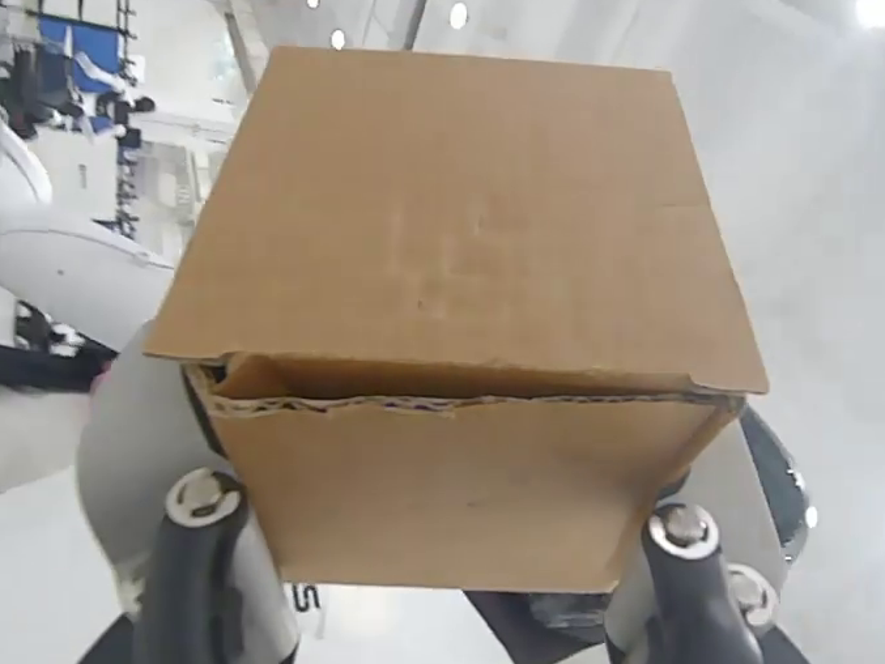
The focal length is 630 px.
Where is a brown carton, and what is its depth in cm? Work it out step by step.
Position in the image: (451, 319)
Edges: (161, 309), (751, 334)
Size in the image = √((751 - 161)² + (334 - 309)²) = 591 px
True size ≈ 7.7 cm
Distance = focal length × true size / size in the image = 630 × 7.7 / 591 = 8.2 cm
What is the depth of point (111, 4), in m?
5.75
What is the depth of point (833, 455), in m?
4.78
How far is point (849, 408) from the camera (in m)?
4.74
